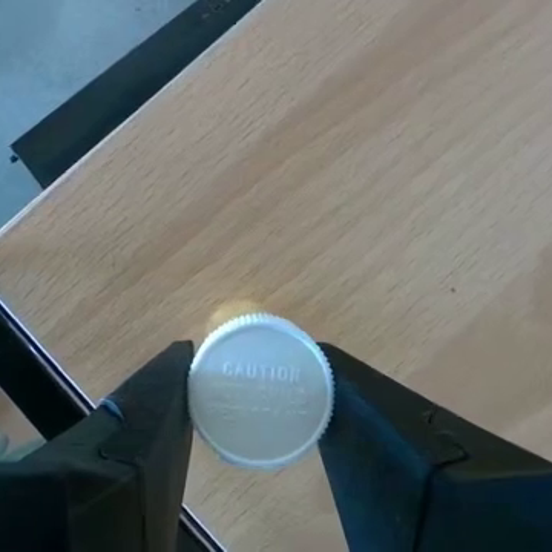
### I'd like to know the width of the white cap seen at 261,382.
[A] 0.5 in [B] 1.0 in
B

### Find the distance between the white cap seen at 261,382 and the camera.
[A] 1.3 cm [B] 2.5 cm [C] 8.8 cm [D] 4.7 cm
C

